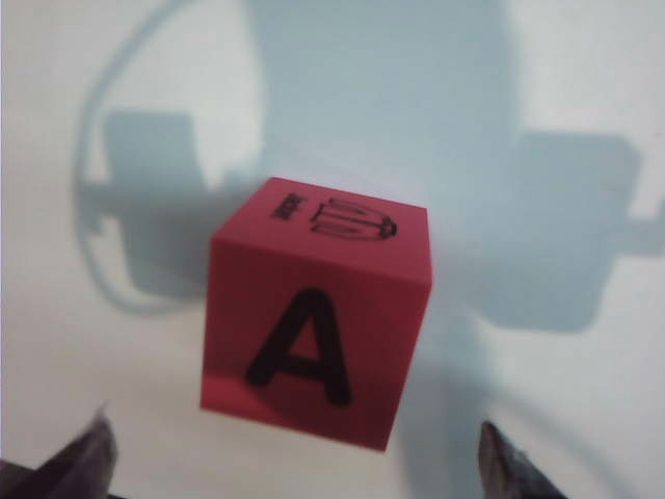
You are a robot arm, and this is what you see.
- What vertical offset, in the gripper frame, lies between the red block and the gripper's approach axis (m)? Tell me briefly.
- Just 0.019 metres up.
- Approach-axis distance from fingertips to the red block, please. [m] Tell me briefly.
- 0.026 metres or so.
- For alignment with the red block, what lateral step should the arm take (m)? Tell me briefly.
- My estimate is 0.004 metres to the right.
